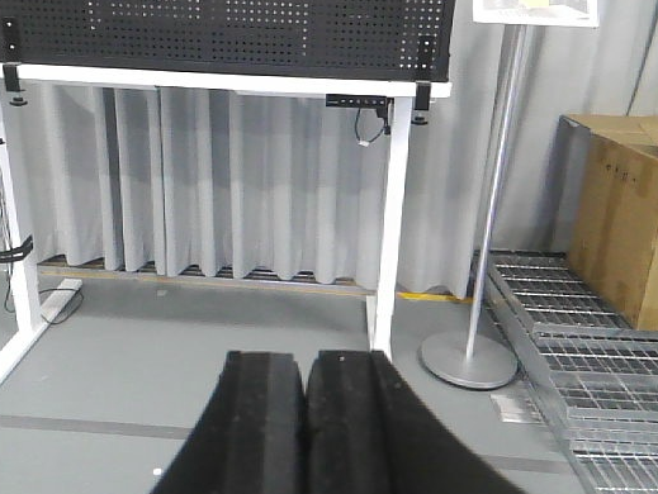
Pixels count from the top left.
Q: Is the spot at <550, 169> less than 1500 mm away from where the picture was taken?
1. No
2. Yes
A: 1.
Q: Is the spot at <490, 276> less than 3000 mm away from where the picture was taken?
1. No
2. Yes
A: 2.
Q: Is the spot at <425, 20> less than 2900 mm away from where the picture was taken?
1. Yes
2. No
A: 1.
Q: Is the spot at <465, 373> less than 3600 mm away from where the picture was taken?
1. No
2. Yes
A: 2.
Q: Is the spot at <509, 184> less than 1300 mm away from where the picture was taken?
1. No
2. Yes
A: 1.
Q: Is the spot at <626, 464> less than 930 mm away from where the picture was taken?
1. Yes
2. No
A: 2.
